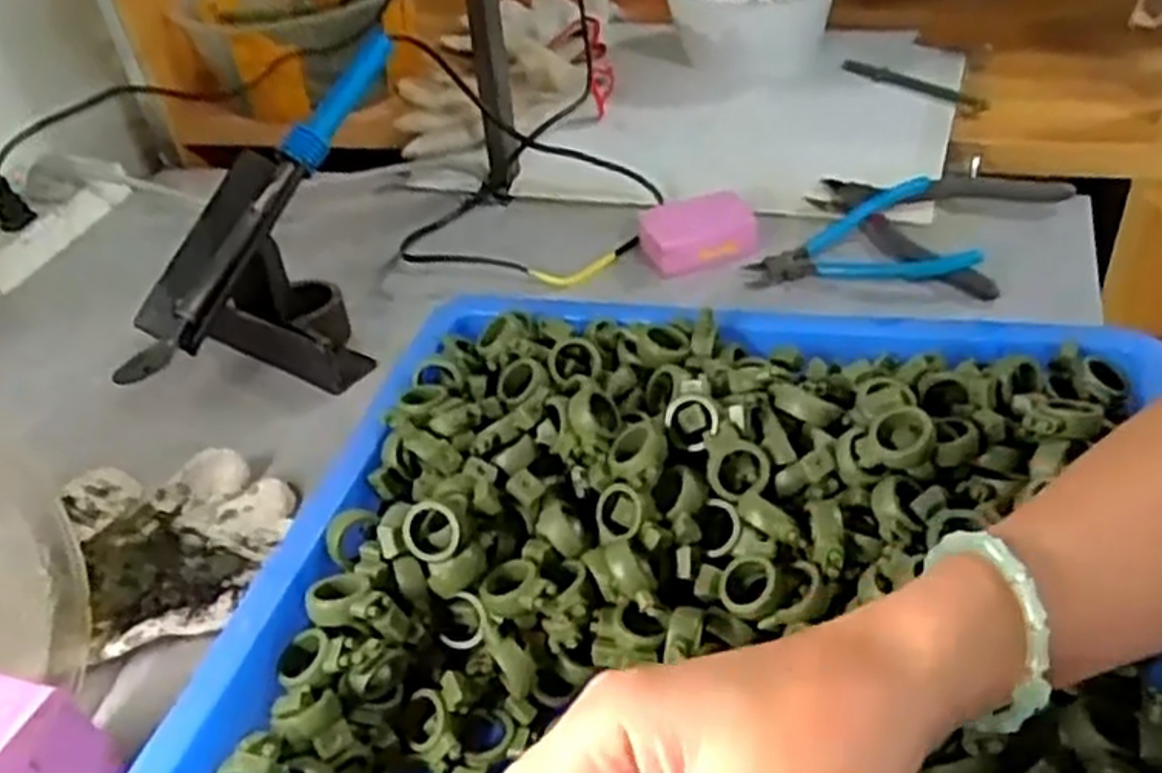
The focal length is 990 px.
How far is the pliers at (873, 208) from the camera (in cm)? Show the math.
Opposite edges: (748, 268), (981, 267)
Physical size parallel to the image plane ≈ 16.2 cm
Apparent size = √((981 − 748)² + (268 − 267)²) = 233 px
Distance = focal length × physical size ÷ apparent size = 990 × 16.2 ÷ 233 = 68.8 cm
